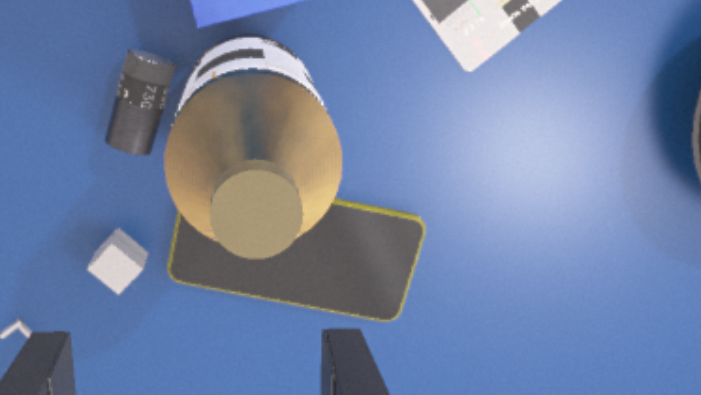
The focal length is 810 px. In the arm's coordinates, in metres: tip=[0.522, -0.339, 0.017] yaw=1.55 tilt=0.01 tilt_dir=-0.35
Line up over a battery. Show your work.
Battery: pixel (140, 102)
Spot straight below the gripper: (212, 210)
Error right in the image ≈ -0.041 m
Error up in the image ≈ 0.011 m
Image right, in the arm's axes = (cos(yaw), sin(yaw)) = (cos(1.55), sin(1.55)) = (0.021, 1.000)
Image up, in the arm's axes = (-sin(yaw), cos(yaw)) = (-1.000, 0.021)
Move = error right × image right + error up × image up = -0.041 × (0.021, 1.000) + 0.011 × (-1.000, 0.021) = (-0.012, -0.041) m
Target = tip + move = (0.522, -0.339) + (-0.012, -0.041) = (0.510, -0.380) m
Distance to move = √((-0.012)² + (-0.041)²) = 0.043 m
Lined up before moving (within 0.02 m)? 0.043 ≥ 0.02, so no
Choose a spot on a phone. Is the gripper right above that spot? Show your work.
Phone: pixel (318, 266)
Spot straight below the gripper: (212, 210)
Error right in the image ≈ 0.055 m
Error up in the image ≈ -0.088 m
Image right, in the arm's axes = (cos(yaw), sin(yaw)) = (cos(1.55), sin(1.55)) = (0.021, 1.000)
Image up, in the arm's axes = (-sin(yaw), cos(yaw)) = (-1.000, 0.021)
Move = error right × image right + error up × image up = 0.055 × (0.021, 1.000) + (-0.088) × (-1.000, 0.021) = (0.089, 0.053) m
Target = tip + move = (0.522, -0.339) + (0.089, 0.053) = (0.611, -0.286) m
Distance to move = √(0.089² + 0.053²) = 0.104 m
Lined up (within 0.02 m)? 0.104 ≥ 0.02, so no
